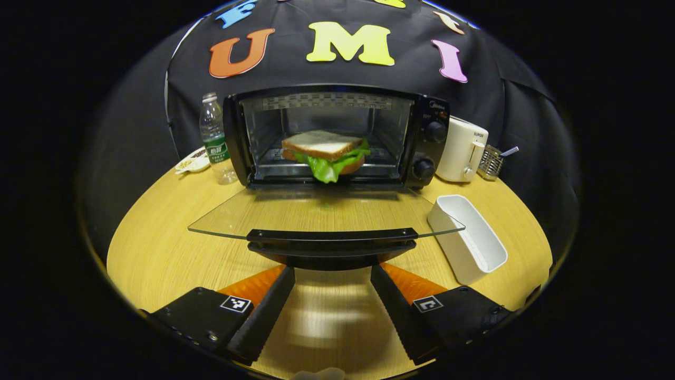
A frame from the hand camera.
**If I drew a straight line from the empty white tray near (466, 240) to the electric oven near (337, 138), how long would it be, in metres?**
0.254 m.

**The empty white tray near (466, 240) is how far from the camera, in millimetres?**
136 mm.

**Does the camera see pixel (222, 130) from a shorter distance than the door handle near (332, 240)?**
No.

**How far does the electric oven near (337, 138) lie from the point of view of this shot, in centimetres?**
26.9 cm.

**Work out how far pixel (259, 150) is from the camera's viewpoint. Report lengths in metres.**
0.272 m.

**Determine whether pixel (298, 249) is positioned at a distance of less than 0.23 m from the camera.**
Yes.

